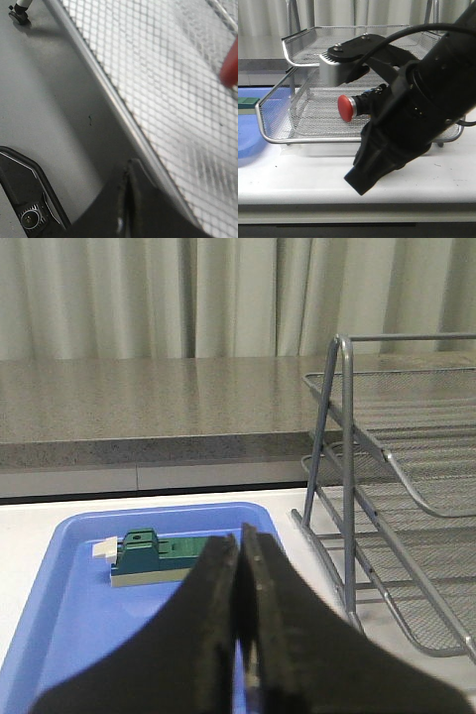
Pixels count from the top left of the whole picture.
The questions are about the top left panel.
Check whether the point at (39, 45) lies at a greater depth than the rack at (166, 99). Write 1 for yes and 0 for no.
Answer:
1
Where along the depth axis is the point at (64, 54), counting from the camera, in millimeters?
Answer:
998
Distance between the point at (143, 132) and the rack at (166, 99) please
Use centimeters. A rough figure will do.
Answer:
4
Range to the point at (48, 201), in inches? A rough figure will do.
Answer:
33
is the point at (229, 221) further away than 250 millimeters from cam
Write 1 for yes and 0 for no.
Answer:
0
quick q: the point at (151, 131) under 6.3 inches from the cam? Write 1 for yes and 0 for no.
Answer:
0
